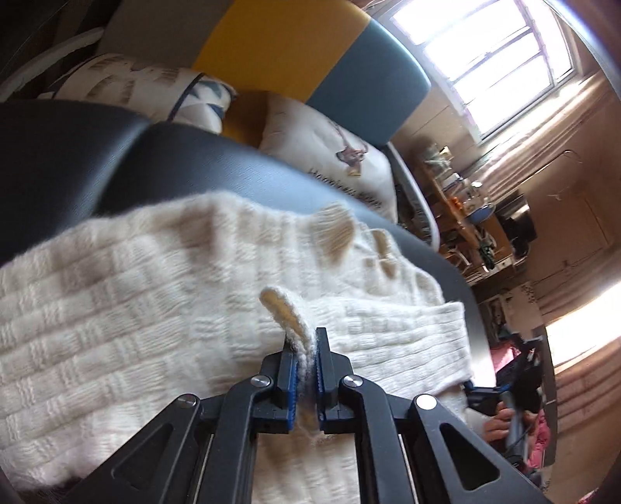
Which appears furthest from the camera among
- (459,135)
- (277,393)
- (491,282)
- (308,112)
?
(491,282)

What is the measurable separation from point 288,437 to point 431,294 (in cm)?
31.5

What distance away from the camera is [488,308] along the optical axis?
2181 mm

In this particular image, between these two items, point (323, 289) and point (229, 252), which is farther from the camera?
point (323, 289)

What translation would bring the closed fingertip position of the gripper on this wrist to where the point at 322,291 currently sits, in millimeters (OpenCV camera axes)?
(14, -17, 71)

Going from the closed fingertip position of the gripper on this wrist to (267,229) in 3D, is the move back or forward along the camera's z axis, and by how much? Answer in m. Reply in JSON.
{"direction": "forward", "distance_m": 0.054}

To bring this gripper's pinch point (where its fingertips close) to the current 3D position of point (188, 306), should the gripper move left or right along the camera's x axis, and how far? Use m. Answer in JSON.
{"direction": "left", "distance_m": 0.068}

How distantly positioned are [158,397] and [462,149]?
175.8 cm

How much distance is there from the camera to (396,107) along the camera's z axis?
0.69m

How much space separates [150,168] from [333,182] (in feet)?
1.67

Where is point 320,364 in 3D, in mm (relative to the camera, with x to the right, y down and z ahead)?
(6, 38, 93)

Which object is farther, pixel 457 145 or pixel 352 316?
pixel 457 145

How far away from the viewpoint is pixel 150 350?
3.94 inches

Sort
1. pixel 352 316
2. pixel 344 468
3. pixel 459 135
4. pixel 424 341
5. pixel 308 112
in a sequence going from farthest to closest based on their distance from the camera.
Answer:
pixel 459 135
pixel 308 112
pixel 424 341
pixel 352 316
pixel 344 468

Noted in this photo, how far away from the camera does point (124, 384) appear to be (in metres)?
0.08

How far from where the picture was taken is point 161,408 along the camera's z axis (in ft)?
0.29

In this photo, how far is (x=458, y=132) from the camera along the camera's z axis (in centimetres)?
105.6

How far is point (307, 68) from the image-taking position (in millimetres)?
529

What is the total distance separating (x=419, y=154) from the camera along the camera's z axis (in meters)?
1.13

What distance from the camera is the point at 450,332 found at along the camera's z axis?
0.916 feet

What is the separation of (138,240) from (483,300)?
10.105 ft

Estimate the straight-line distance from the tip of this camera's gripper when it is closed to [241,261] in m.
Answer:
0.07

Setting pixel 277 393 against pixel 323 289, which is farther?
pixel 323 289

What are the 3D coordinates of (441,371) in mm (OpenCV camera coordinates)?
(161, 120, 234)

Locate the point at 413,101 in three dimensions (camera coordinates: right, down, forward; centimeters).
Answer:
(40.7, -64.3, 67.8)

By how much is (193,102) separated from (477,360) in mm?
857

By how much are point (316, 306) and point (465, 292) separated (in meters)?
0.59
